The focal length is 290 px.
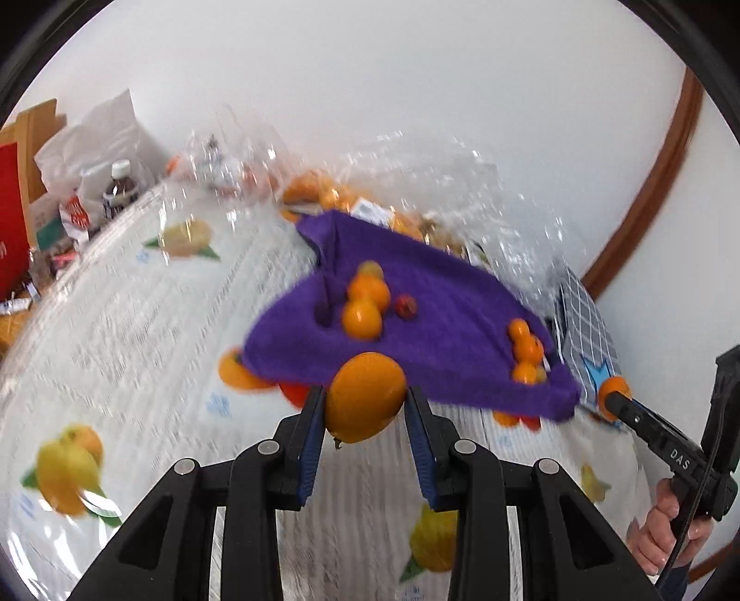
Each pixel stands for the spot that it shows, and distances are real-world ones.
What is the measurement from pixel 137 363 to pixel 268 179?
256 millimetres

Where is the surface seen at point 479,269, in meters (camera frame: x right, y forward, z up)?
(0.167, 0.388, 0.074)

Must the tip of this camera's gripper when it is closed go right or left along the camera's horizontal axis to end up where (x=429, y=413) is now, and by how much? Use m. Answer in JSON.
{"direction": "right", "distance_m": 0.024}

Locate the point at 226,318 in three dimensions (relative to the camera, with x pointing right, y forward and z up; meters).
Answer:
(-0.109, 0.205, 0.001)

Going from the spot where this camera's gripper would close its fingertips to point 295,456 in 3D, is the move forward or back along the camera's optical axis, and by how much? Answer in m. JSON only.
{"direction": "back", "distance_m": 0.057}

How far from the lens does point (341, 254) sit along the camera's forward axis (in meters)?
0.32

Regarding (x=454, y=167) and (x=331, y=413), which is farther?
(x=454, y=167)

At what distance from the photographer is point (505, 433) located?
23.9 cm

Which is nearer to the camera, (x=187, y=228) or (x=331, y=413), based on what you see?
(x=331, y=413)

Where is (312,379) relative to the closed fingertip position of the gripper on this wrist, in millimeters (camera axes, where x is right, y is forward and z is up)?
(-37, 65, -7)

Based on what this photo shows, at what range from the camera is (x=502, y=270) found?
403 millimetres

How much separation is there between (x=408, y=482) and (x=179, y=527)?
6.38 inches

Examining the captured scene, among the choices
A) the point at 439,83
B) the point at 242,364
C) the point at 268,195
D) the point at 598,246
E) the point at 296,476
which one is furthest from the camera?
the point at 598,246

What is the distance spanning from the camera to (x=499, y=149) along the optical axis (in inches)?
16.61

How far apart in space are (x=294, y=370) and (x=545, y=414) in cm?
28.2

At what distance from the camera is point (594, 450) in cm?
26.8

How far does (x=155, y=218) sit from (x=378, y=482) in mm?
344

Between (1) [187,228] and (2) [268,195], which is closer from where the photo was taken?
(1) [187,228]

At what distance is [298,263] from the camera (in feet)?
0.95

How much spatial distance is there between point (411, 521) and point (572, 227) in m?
0.70

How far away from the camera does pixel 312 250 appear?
0.32 m

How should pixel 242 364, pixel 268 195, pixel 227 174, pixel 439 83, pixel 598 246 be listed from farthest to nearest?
pixel 598 246
pixel 439 83
pixel 268 195
pixel 227 174
pixel 242 364

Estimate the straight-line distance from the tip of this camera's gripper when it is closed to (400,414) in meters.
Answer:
0.10

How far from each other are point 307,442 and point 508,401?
230 mm

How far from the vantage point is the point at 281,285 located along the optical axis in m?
0.26

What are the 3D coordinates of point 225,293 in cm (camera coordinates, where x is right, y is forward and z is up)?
(-11.9, 22.0, 2.2)

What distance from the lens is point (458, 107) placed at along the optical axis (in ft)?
1.22
